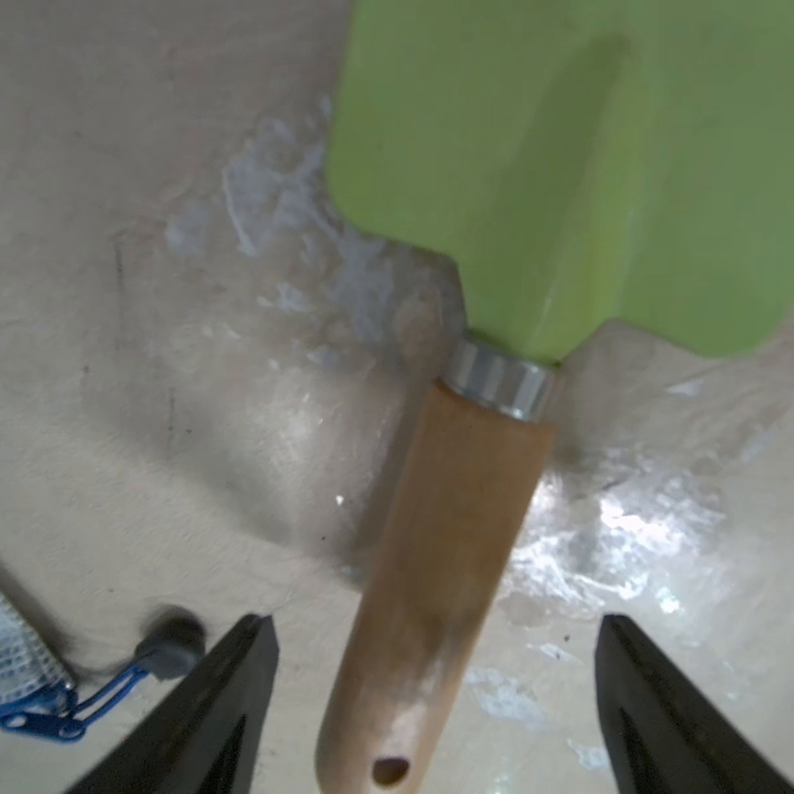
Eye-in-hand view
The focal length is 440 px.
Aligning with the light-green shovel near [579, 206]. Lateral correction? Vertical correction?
2.0 cm to the right / 8.1 cm up
